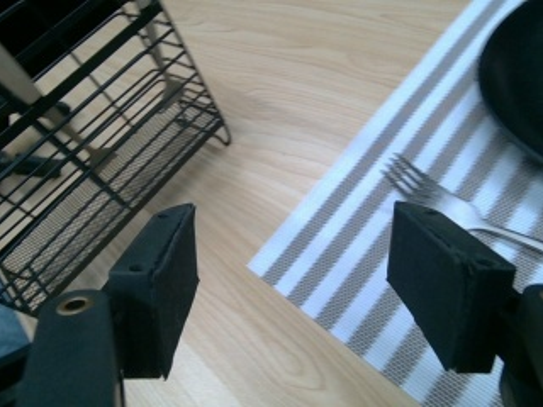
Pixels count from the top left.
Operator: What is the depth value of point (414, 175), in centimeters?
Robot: It's roughly 25.1 centimeters from the lens.
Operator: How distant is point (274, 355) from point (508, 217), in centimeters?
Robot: Estimated: 15.9 centimeters.
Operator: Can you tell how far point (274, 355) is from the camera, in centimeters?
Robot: I'd estimate 21.6 centimeters.
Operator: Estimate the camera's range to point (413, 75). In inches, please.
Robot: The camera is 11.9 inches from point (413, 75).
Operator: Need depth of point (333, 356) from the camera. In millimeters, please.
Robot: It's about 206 millimeters away.
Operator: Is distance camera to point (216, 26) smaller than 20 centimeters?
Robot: no
